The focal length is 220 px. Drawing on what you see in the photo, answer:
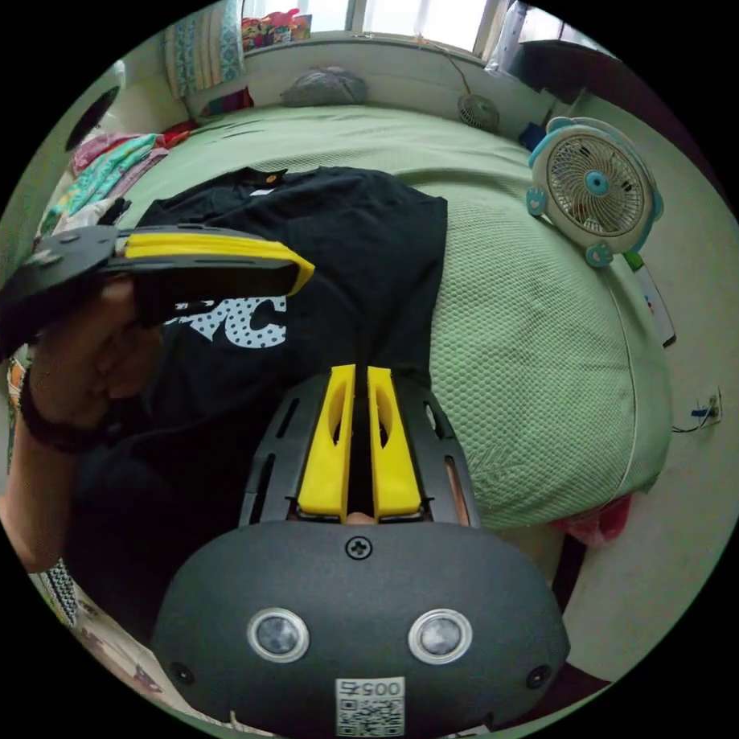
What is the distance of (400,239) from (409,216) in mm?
44

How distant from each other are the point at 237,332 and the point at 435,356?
0.596ft

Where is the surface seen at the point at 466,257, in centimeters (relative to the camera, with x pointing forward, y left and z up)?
(22.5, -11.2, 12.9)

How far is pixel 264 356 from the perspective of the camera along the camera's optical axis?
179 mm

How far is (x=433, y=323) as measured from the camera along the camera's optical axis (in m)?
0.197

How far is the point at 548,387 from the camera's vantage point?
0.198 metres

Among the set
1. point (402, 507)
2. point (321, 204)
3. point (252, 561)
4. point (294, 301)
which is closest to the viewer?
point (252, 561)

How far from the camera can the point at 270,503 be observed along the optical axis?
0.056 m

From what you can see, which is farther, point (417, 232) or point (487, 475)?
point (417, 232)

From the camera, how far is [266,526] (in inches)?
1.82

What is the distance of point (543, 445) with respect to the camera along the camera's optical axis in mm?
179

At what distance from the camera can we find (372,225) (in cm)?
22.3

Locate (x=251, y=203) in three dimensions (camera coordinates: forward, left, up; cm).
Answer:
(22.1, 15.4, 21.7)

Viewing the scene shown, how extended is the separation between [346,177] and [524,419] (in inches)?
14.40

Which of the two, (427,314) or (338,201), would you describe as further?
(338,201)

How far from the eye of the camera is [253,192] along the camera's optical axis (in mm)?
259

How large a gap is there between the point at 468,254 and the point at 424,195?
0.106 metres

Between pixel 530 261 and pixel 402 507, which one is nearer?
pixel 402 507

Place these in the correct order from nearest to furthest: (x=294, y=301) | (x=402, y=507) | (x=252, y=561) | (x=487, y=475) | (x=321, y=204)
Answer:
(x=252, y=561) < (x=402, y=507) < (x=487, y=475) < (x=294, y=301) < (x=321, y=204)

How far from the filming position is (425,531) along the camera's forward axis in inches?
1.85

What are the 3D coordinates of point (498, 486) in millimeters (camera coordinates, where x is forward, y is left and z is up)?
(170, -120, -108)

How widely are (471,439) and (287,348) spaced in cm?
17.3

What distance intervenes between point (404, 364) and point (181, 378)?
0.666ft
